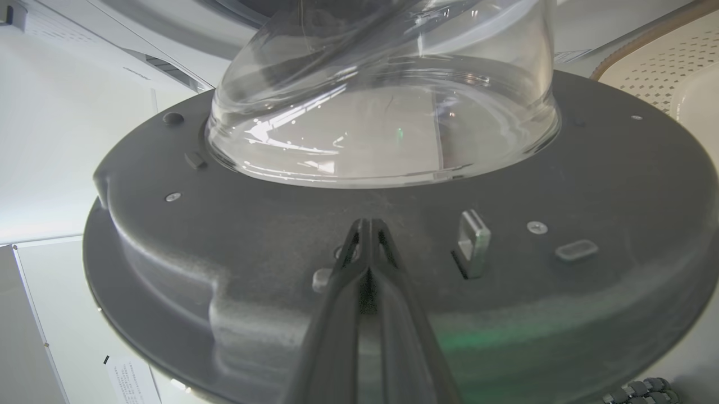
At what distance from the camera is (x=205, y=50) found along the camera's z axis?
0.343 m

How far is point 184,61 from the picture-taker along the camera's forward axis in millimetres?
356

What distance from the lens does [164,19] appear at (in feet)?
0.955

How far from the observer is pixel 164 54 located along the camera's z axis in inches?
13.29

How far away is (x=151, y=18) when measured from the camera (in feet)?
0.931

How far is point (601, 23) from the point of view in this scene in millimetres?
319

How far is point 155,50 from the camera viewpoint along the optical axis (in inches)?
12.94
